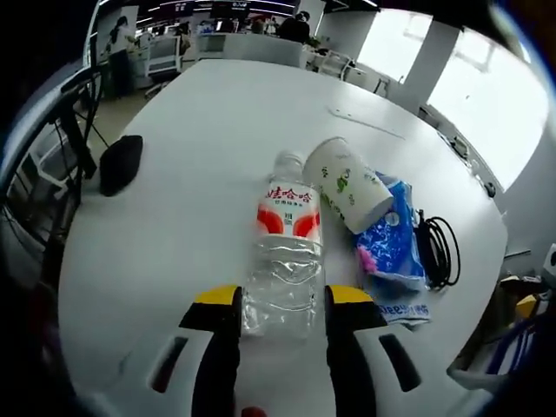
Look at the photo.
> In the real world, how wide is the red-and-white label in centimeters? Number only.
4.3
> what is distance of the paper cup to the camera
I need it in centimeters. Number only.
16.3
